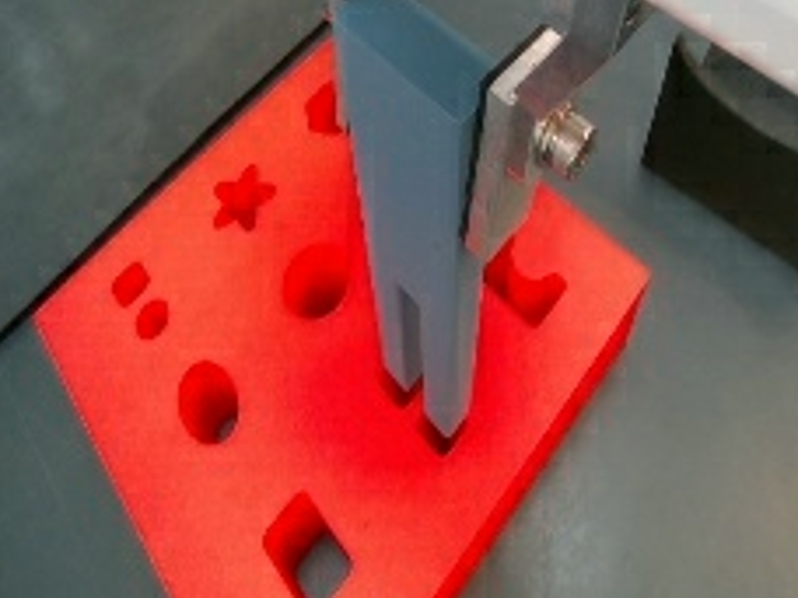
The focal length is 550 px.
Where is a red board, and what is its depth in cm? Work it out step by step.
Pixel: (243, 292)
Edges: (98, 256), (497, 522)
Span in the image = sqrt((497 - 98)**2 + (522 - 256)**2) = 480 px
Real span ~ 23.8 cm
Depth = focal length * real span / span in the image = 550 * 23.8 / 480 = 27.3 cm
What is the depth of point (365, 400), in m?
0.250
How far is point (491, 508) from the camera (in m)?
0.223
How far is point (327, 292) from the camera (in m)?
0.311
